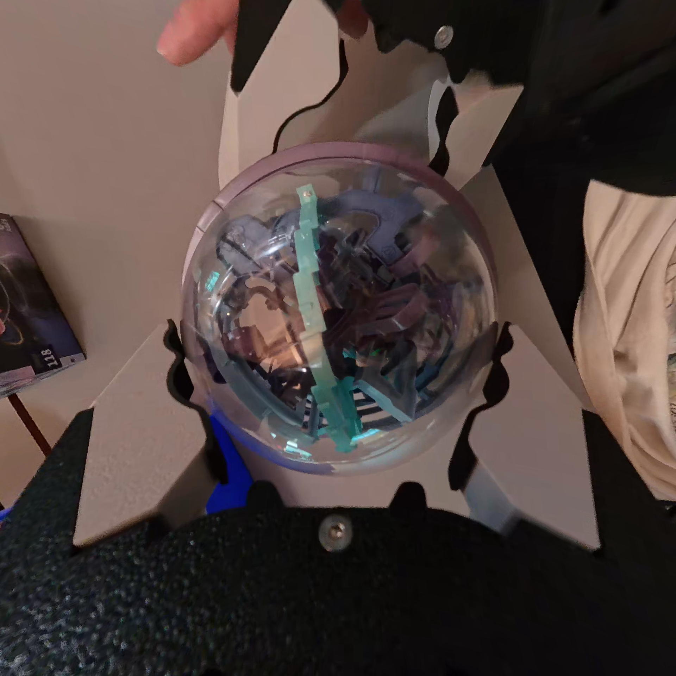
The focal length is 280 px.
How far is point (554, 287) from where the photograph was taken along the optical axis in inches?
10.00

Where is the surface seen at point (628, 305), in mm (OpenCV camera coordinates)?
(229, -26, 224)

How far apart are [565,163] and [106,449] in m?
0.354

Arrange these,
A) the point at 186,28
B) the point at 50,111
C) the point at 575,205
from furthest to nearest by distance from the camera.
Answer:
the point at 50,111, the point at 575,205, the point at 186,28

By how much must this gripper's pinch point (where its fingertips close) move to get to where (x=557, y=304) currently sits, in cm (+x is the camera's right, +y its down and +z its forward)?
(19.7, -1.6, 10.3)

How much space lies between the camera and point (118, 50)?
0.238 meters

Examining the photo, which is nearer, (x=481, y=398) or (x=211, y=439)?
(x=211, y=439)

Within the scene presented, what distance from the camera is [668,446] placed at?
229mm

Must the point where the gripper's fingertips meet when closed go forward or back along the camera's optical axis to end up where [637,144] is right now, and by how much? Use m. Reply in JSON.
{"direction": "back", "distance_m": 0.116}

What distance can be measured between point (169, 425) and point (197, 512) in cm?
2.3

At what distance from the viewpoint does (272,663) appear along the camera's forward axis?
0.037 m

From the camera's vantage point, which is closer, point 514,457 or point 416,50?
point 514,457

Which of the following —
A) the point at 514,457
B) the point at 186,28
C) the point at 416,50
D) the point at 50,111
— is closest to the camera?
the point at 514,457

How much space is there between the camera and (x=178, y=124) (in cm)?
24.0

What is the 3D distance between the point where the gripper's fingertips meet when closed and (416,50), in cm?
19.0

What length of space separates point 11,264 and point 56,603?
393mm

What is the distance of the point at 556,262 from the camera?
25.2cm

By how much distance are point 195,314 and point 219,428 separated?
218 mm

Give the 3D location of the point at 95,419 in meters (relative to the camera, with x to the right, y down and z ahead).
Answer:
(-0.064, 0.021, 0.075)

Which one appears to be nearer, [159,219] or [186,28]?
[186,28]

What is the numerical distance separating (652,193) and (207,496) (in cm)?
11.1

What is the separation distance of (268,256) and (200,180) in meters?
0.200

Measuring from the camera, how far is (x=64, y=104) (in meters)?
0.261

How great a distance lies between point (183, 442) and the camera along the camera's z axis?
0.070 meters

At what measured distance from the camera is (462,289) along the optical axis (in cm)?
12.3

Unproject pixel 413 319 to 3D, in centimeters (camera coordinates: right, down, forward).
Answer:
(3.0, -0.7, 11.0)

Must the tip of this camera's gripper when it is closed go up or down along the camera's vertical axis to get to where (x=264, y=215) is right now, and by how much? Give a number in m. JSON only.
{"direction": "up", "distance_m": 0.033}
